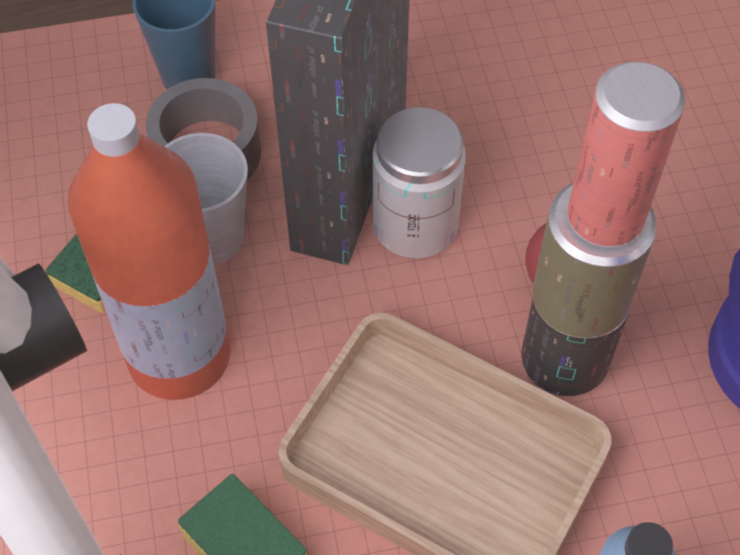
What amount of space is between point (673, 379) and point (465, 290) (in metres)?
0.19

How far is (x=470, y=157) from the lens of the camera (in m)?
1.14

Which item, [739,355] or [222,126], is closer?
[739,355]

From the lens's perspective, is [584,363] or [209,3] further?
[209,3]

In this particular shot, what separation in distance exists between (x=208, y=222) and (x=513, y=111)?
33.4cm

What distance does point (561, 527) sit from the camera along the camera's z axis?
92.4cm

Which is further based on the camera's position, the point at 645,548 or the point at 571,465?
the point at 571,465

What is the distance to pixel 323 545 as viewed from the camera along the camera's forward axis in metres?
0.95

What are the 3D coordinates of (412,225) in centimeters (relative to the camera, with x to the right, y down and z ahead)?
(3.6, -4.4, 103.5)

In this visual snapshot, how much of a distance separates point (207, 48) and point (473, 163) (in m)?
0.27

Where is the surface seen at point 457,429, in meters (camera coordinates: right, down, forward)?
(0.071, 0.124, 0.997)

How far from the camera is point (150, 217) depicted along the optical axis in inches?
31.84

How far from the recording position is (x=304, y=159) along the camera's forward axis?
3.161 ft

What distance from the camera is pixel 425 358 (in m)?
1.03

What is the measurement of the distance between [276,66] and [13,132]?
391mm

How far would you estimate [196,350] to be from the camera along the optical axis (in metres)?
0.96

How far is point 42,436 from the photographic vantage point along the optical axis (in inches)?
39.28

